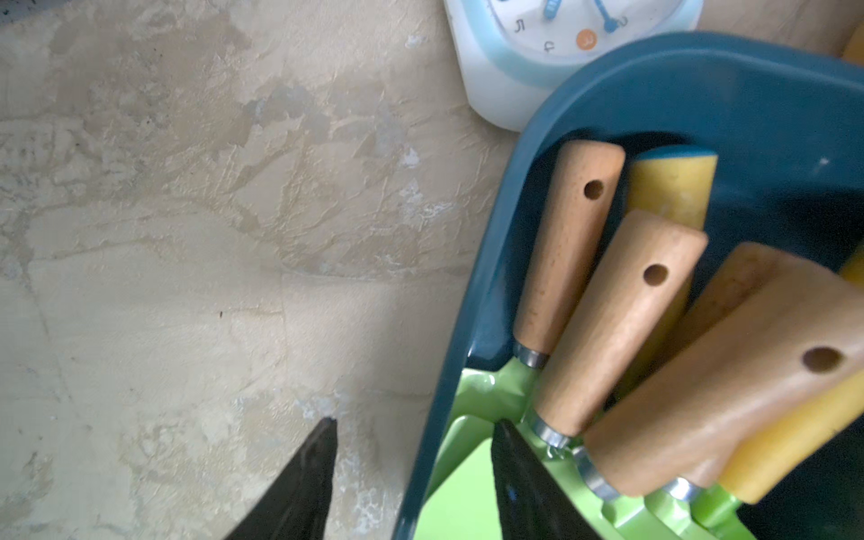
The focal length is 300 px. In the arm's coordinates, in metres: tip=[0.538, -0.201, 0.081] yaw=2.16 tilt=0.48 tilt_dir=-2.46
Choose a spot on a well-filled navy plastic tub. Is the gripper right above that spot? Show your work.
Well-filled navy plastic tub: pixel (766, 104)
Spot straight below the gripper: (425, 371)
Error right in the picture ~ 0.104 m
Error up in the picture ~ 0.096 m
Picture right, in the arm's axes = (cos(yaw), sin(yaw)) = (cos(2.16), sin(2.16)) = (-0.556, 0.831)
Picture up, in the arm's axes = (-sin(yaw), cos(yaw)) = (-0.831, -0.556)
Move = error right * picture right + error up * picture up = 0.104 * (-0.556, 0.831) + 0.096 * (-0.831, -0.556) = (-0.138, 0.033) m
Goal = tip + move = (0.538, -0.201) + (-0.138, 0.033) = (0.400, -0.168) m
Distance to move = sqrt((-0.138)**2 + 0.033**2) = 0.142 m
Lined up (within 0.02 m)? 0.142 >= 0.02, so no
